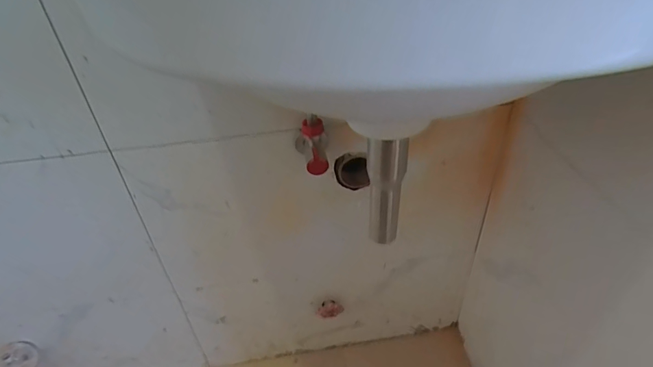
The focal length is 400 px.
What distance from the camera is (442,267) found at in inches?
30.09

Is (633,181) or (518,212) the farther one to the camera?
(518,212)

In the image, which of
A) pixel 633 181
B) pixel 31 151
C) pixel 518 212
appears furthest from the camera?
pixel 518 212

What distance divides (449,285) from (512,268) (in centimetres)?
20.9

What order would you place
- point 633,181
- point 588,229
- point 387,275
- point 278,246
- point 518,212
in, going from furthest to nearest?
point 387,275
point 278,246
point 518,212
point 588,229
point 633,181

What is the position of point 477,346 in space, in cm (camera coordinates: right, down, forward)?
(30.4, 33.1, 80.1)

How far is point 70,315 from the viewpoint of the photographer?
71.6cm

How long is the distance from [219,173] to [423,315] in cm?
55.8

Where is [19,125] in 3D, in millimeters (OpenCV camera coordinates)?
(-370, -70, 477)

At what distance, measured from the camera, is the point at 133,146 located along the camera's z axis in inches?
20.87

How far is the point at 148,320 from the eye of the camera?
0.744 m

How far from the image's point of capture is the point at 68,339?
2.472ft

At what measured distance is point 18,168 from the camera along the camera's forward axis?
530 millimetres

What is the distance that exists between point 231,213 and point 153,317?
300 millimetres

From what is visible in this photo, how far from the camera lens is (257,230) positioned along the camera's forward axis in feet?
2.126

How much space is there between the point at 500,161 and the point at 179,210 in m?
0.496

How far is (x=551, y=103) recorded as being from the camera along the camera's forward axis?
1.532 feet

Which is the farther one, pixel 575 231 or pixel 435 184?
pixel 435 184

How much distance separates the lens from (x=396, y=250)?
70.9 centimetres

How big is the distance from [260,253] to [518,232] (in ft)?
1.356

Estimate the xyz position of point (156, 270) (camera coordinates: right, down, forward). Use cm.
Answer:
(-28.9, 14.8, 67.4)

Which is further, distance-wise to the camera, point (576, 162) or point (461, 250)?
point (461, 250)

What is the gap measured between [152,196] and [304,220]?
9.18 inches
